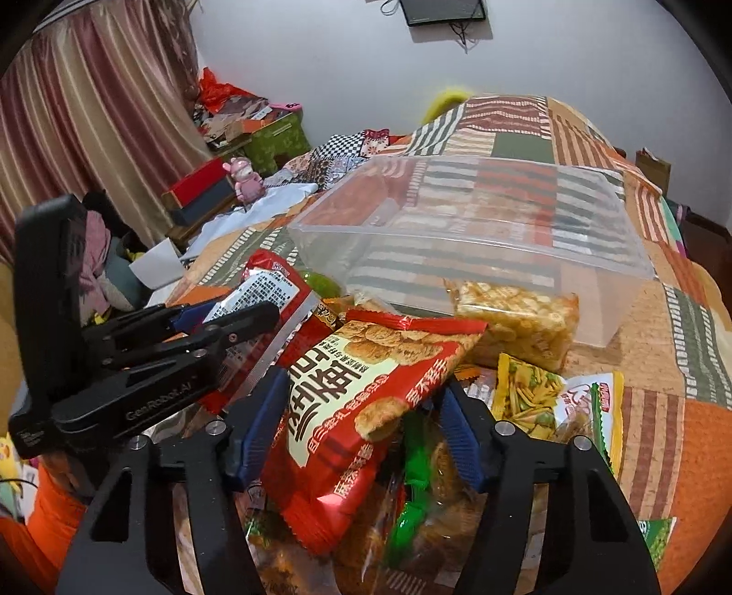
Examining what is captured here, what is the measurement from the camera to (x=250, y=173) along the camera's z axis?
38.38 inches

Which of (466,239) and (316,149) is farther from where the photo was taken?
(316,149)

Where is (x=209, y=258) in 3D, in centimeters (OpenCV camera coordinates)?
(-22.4, -6.8, 38.0)

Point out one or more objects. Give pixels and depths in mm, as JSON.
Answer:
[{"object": "cracker bag", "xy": [517, 321], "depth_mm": 135}]

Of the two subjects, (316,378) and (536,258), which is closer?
(316,378)

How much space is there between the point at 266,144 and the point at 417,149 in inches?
48.46

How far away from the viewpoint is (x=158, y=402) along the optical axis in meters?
0.082

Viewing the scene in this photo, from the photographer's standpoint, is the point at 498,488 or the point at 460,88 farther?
the point at 460,88

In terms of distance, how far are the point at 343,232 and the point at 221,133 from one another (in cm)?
174.2

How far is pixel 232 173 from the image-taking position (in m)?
0.946

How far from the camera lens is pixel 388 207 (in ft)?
1.101

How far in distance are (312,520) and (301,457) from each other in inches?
0.95

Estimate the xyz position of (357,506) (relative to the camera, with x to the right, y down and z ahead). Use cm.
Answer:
(0.0, 6.5, 7.4)

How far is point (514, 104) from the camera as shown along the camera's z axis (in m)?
0.439

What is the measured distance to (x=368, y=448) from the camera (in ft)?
0.267

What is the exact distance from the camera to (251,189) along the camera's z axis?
0.997 m

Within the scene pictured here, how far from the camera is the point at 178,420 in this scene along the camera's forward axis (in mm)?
196

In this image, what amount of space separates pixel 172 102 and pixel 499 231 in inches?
78.54
